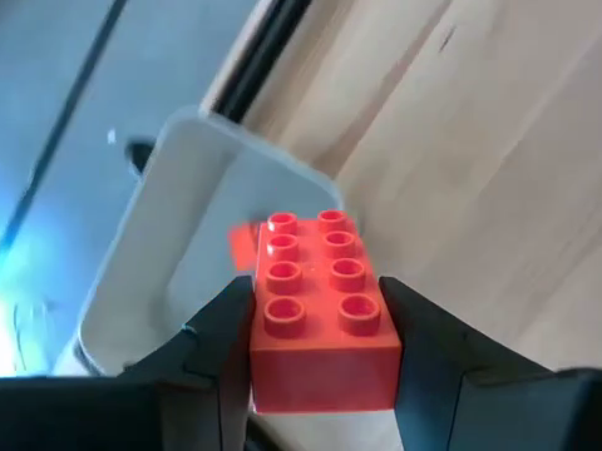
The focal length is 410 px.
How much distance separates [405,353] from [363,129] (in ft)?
0.782

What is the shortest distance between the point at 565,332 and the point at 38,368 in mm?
1986

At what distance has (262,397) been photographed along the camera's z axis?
0.087 meters

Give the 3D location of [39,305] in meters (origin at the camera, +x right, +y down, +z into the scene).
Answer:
(-1.122, 0.342, 1.670)

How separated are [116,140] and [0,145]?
28.90 inches

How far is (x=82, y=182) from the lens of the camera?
1.583 m

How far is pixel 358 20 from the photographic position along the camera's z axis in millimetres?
303

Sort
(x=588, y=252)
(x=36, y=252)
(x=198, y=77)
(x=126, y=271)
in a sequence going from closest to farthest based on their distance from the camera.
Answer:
(x=588, y=252) < (x=126, y=271) < (x=198, y=77) < (x=36, y=252)

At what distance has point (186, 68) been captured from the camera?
4.640 feet

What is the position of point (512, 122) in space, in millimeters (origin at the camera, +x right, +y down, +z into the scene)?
(134, -66, 264)

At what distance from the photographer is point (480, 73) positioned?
27.1cm

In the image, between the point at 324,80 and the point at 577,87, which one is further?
the point at 324,80

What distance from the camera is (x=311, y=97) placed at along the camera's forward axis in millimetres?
315

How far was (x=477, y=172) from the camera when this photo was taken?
270 mm

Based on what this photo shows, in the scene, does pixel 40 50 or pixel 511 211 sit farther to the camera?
pixel 40 50

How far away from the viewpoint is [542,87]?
258mm

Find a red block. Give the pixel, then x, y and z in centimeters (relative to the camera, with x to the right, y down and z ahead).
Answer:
(317, 312), at (0.4, 2.0, 9.1)
